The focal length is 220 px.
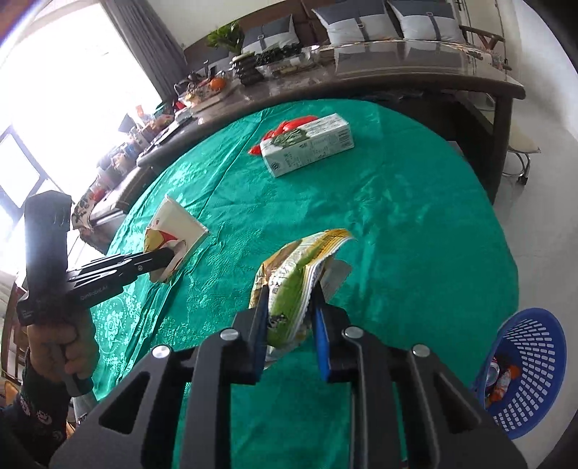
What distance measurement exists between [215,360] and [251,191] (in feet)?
0.828

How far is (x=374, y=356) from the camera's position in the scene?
62 millimetres

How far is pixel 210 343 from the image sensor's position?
6.9 cm

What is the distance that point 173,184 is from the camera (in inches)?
16.42

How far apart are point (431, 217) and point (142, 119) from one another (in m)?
1.578

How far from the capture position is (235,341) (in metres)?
0.072

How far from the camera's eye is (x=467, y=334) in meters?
0.109

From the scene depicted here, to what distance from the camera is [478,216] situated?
15.2 cm

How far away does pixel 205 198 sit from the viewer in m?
0.323

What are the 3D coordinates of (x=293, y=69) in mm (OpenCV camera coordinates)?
(17, -533, 547)

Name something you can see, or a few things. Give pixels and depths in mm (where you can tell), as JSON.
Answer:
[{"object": "blue basket", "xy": [534, 346]}, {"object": "crumpled wrapper", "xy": [292, 284], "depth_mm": 105}]

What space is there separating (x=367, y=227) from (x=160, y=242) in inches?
7.81

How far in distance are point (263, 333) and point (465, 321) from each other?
0.468 ft

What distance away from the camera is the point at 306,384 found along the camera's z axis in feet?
0.437

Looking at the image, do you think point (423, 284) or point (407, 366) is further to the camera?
point (423, 284)

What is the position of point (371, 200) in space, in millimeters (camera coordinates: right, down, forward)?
(82, -39, 209)

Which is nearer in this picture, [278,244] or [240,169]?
[278,244]

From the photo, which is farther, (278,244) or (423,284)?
(278,244)
